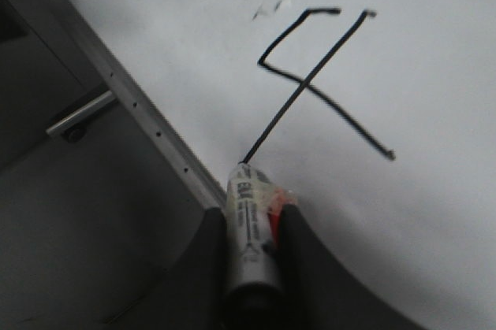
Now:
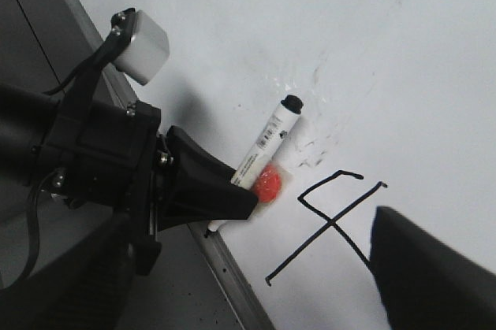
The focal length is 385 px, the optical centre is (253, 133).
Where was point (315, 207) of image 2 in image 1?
[280, 70]
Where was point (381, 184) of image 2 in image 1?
[366, 14]
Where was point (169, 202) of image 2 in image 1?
moved
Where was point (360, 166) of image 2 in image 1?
out of view
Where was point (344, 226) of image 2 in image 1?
[321, 85]
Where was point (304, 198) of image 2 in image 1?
[266, 60]
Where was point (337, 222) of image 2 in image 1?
[311, 82]
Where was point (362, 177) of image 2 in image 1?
[339, 11]
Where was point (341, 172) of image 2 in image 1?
[309, 12]
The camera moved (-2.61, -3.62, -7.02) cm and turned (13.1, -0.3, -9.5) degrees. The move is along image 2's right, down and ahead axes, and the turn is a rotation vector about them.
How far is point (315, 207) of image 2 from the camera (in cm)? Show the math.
Same point in image 1: (280, 70)
Lens distortion: small
With the camera's turn undone = (280, 70) rotated by (-13.1, 0.3, 9.5) degrees = (284, 164)
Disparity in y = 164 - 207 = -43 px
Pixels from centre = 164 - 133 = 31 px
Depth = (focal length * move down - pixels from centre * move ahead) / disparity = (385 * (-3.62) - 31 * (-7.02)) / (-43) = (-1393.7 - (-217.62)) / (-43) = -1176.08 / (-43) = 27.4 cm
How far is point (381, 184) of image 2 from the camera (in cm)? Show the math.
Same point in image 1: (366, 14)
Lens distortion: small
With the camera's turn undone = (366, 14) rotated by (-13.1, 0.3, 9.5) degrees = (374, 124)
Disparity in y = 124 - 184 = -60 px
Pixels from centre = 124 - 133 = -9 px
Depth = (focal length * move down - pixels from centre * move ahead) / disparity = (385 * (-3.62) - (-9) * (-7.02)) / (-60) = (-1393.7 - 63.18) / (-60) = -1456.88 / (-60) = 24.3 cm
